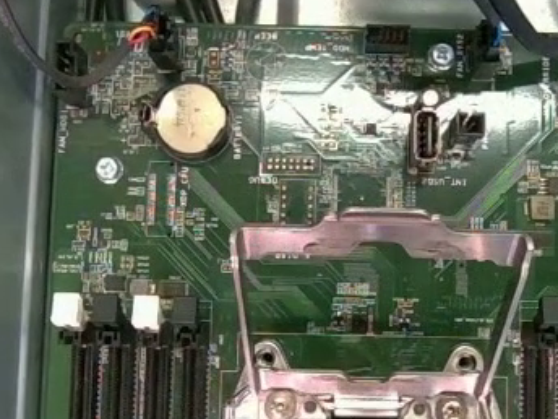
**Question:** Give the depth of pixel column 109, row 361 relative to the camera.
A) 7.0 inches
B) 24.2 inches
C) 13.0 inches
**Answer:** A

**Question:** Give the depth of pixel column 245, row 247 relative to the camera.
A) 2.5 inches
B) 5.3 inches
**Answer:** B

**Question:** Give the depth of pixel column 377, row 127 relative to the camera.
A) 13.1 inches
B) 7.3 inches
C) 2.3 inches
D) 4.1 inches
**Answer:** B

**Question:** Give the depth of pixel column 98, row 151 relative to the camera.
A) 11.5 inches
B) 7.5 inches
**Answer:** B

**Question:** Give the depth of pixel column 547, row 57 relative to the camera.
A) 6.9 inches
B) 2.2 inches
C) 3.9 inches
**Answer:** A

**Question:** Give the depth of pixel column 281, row 172 relative to the camera.
A) 7.3 inches
B) 3.4 inches
C) 5.0 inches
**Answer:** A

**Question:** From pixel column 245, row 247, how far is pixel column 393, row 406?
A) 2.7 inches
B) 4.8 inches
**Answer:** A

**Question:** Could you estimate how far pixel column 393, row 406 is from the camera?
A) 13.8 inches
B) 3.2 inches
C) 6.6 inches
**Answer:** C

